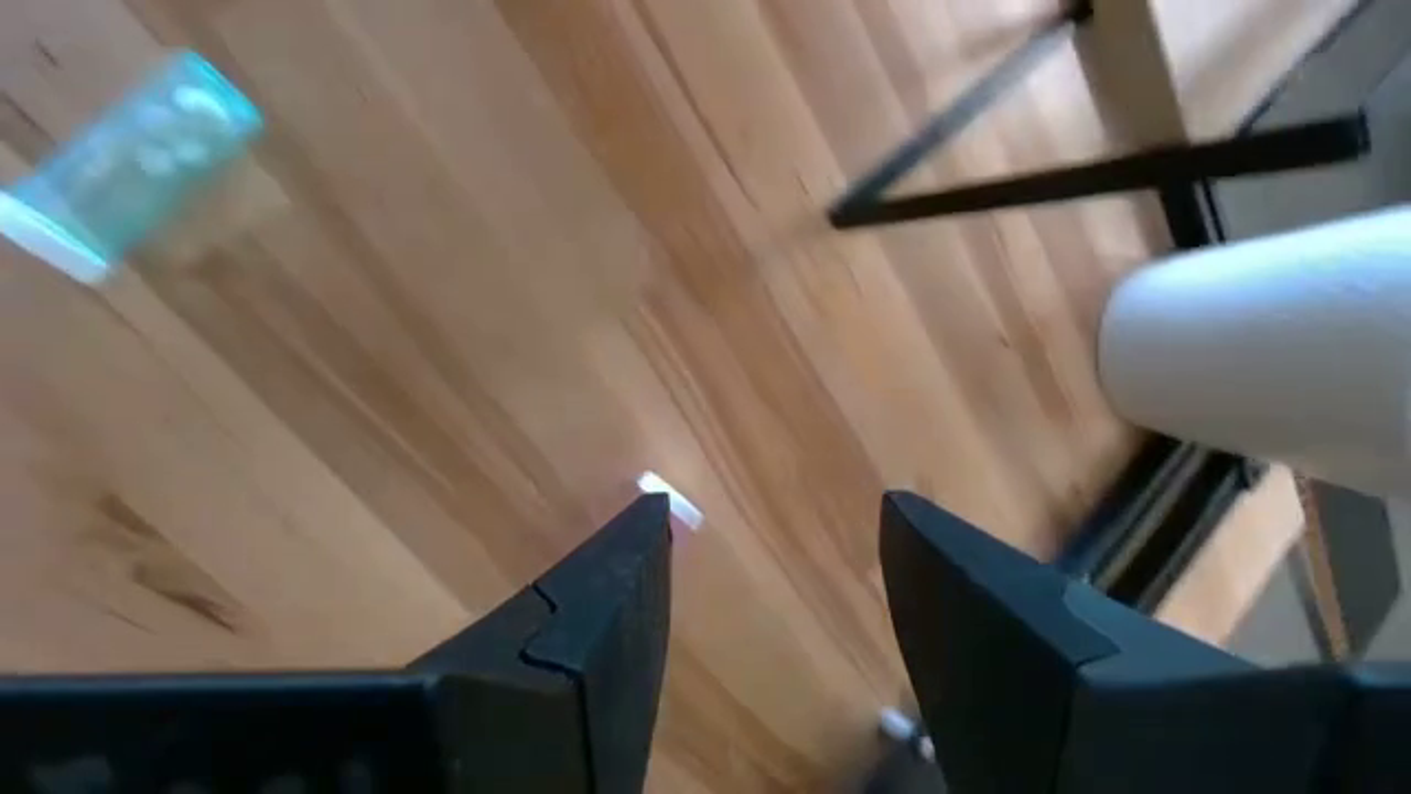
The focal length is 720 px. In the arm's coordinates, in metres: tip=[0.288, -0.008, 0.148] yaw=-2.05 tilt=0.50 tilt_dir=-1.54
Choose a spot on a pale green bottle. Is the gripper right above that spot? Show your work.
Pale green bottle: at (137, 151)
Going straight down, the gripper lands at: (554, 400)
Offset right in the image: about -0.113 m
Offset up in the image: about 0.074 m
Image right, in the arm's axes = (cos(yaw), sin(yaw)) = (cos(-2.05), sin(-2.05)) = (-0.461, -0.887)
Image up, in the arm's axes = (-sin(yaw), cos(yaw)) = (0.887, -0.461)
Move = offset right * image right + offset up * image up = -0.113 * (-0.461, -0.887) + 0.074 * (0.887, -0.461) = (0.118, 0.066) m
New position = tip + move = (0.288, -0.008) + (0.118, 0.066) = (0.406, 0.058) m
Distance to move = sqrt(0.118^2 + 0.066^2) = 0.135 m
Lined up (within 0.02 m)? 0.135 >= 0.02, so no
